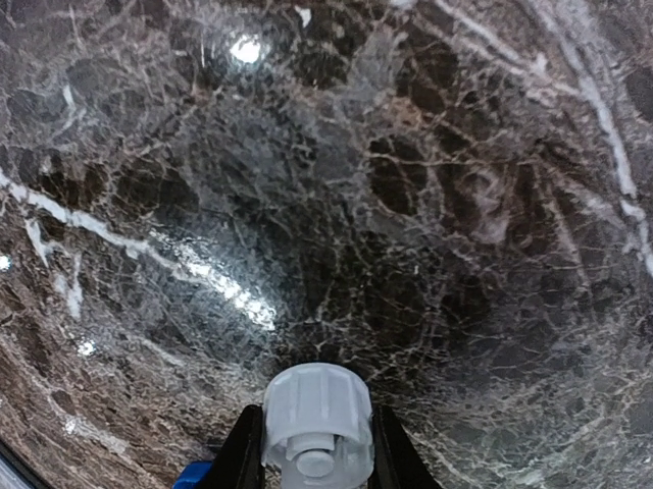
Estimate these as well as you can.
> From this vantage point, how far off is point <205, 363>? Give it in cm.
Close to 10.5 centimeters.
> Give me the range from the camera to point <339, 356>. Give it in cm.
I'd say 9.8 centimeters.
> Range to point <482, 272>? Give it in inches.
3.4 inches from the camera.
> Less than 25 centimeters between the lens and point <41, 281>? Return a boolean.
True
